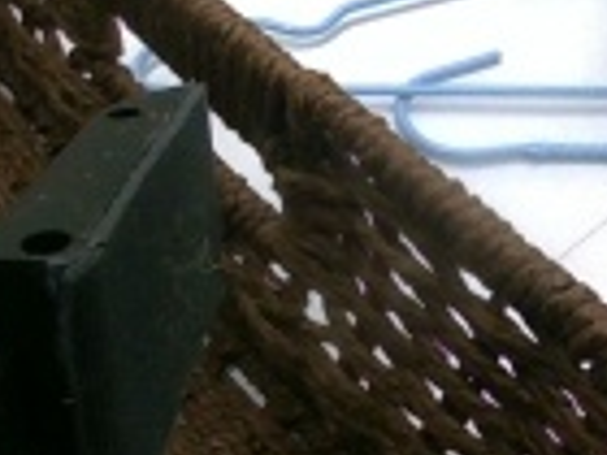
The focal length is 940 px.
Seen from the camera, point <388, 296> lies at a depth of 19.1 cm.
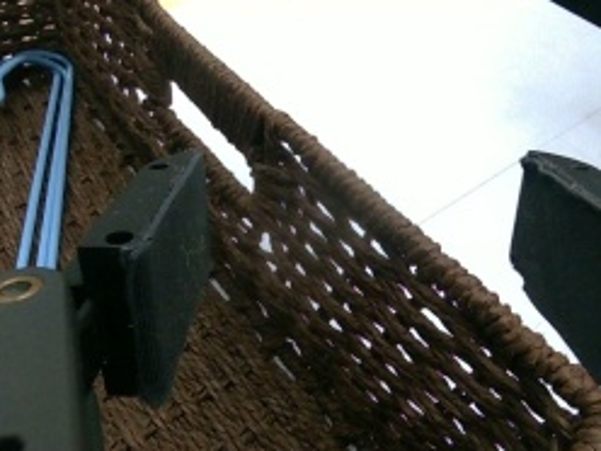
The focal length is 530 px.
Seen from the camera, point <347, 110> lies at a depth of 40.1 cm.
